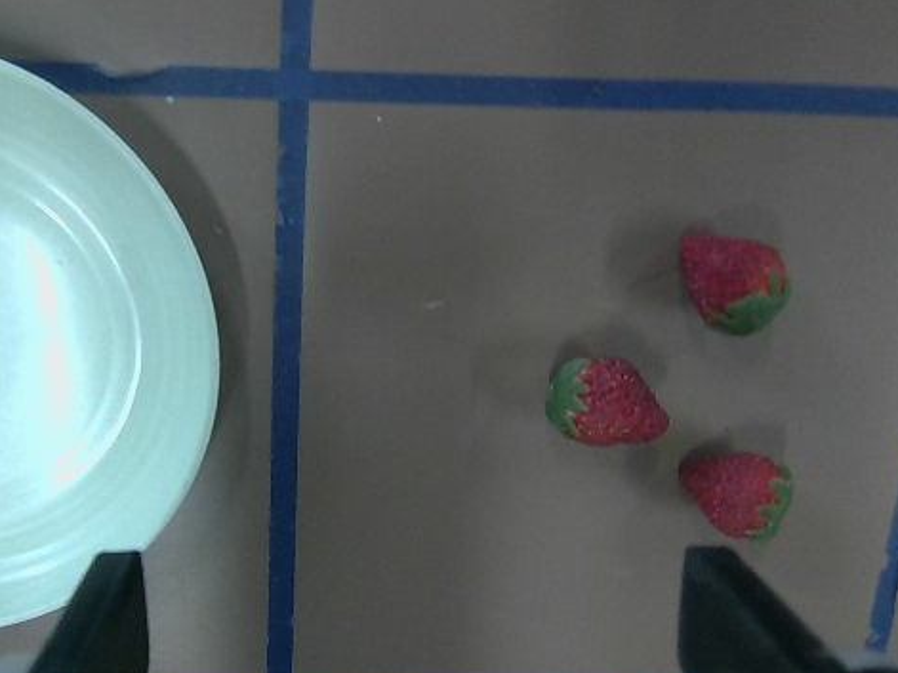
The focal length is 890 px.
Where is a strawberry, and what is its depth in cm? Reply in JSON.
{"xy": [601, 405], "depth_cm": 29.3}
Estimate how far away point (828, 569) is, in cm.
34.3
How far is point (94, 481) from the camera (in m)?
0.310
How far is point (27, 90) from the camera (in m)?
0.265
